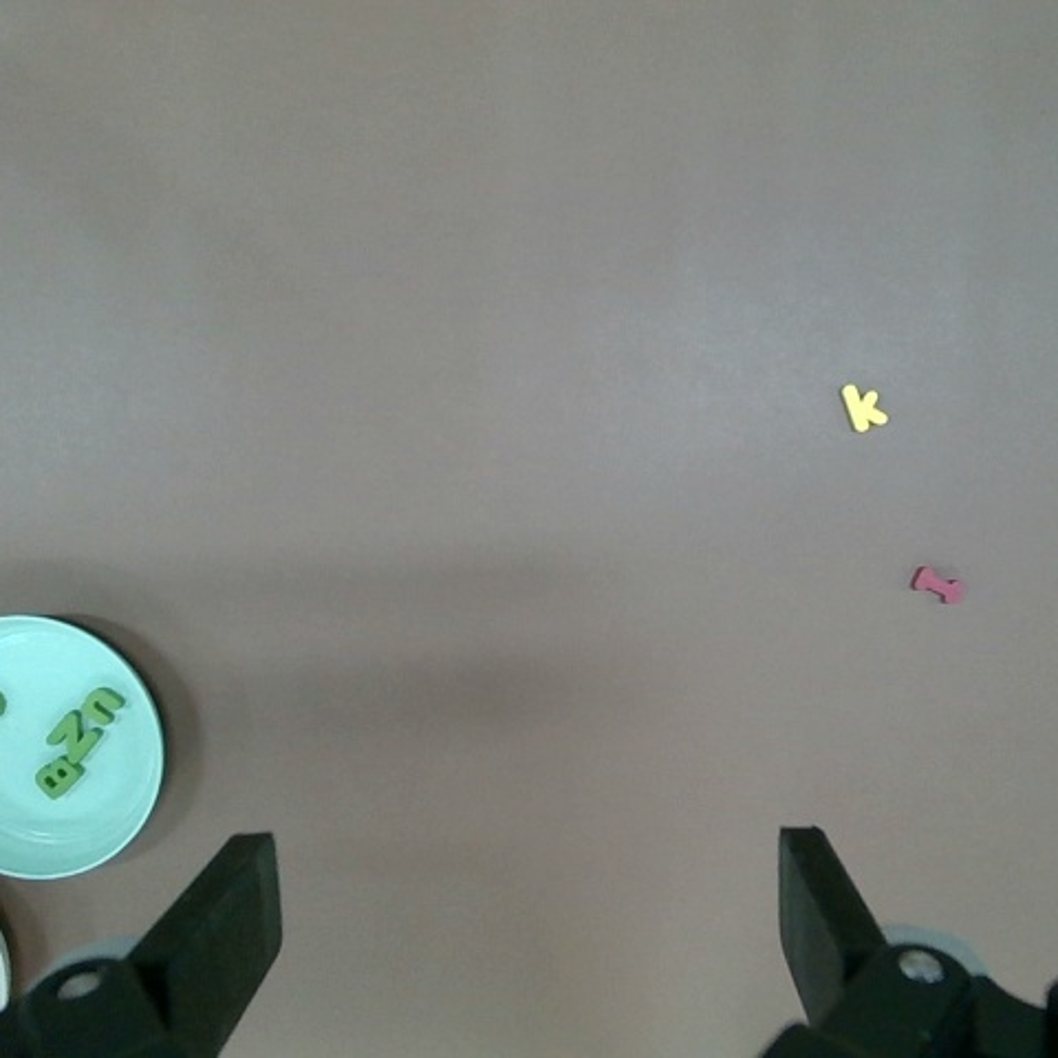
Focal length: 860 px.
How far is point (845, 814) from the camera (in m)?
0.621
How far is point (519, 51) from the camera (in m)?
0.580
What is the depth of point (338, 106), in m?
0.589
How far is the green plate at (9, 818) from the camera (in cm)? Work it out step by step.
True span ≈ 19.6 cm
Edge pixels: (30, 616), (30, 880)
Span in the image = 880 − 616 = 264 px
Depth = focal length × true span ÷ span in the image = 860 × 19.6 ÷ 264 = 63.8 cm
